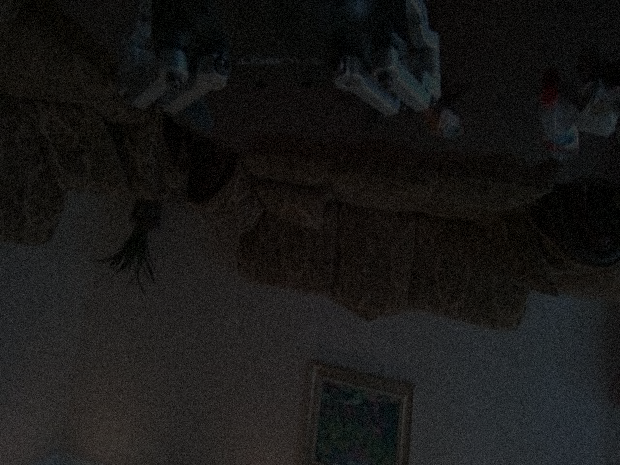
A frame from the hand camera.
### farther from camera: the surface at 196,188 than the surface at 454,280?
nope

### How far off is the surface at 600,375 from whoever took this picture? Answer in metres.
~2.05 m

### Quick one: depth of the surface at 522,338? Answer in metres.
~2.13 m

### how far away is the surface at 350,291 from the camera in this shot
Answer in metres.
~2.11 m

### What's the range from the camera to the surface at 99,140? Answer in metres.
~1.31 m

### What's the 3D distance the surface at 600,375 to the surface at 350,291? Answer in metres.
~1.66 m

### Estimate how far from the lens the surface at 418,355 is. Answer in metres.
~2.25 m

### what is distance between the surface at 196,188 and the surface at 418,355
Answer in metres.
~1.72 m

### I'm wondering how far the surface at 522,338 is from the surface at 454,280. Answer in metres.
~0.65 m

